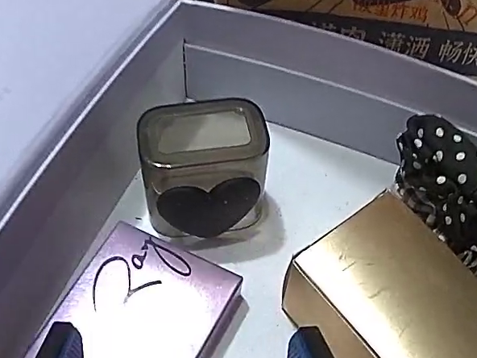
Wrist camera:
- In the photo, compared with the open white box @ column 464, row 89, is the purple case @ column 143, row 355 down or up?
[A] up [B] down
- [B]
- Which way across the photo must the purple case @ column 143, row 355 be dragged so that it reaches the open white box @ column 464, row 89? Select right or left.
[A] left [B] right
- [B]
- Compared with the open white box @ column 464, row 89, is the smoky jar @ column 204, row 170 on the right or the left in the picture?
[A] right [B] left
- [B]
